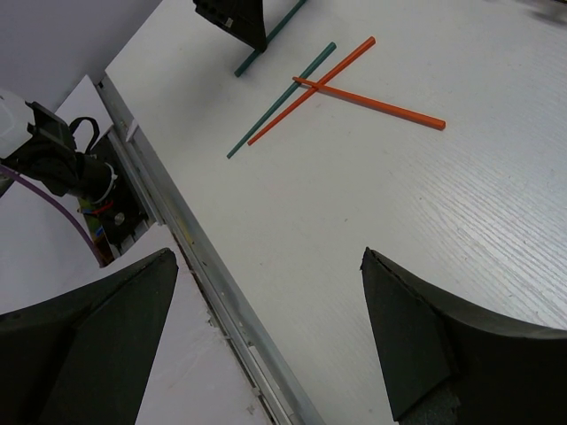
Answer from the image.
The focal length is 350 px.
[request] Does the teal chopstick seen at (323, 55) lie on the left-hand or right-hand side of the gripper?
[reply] Right.
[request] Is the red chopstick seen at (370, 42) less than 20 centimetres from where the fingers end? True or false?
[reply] False.
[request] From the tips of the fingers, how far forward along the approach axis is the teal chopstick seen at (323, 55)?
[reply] 32.9 centimetres.
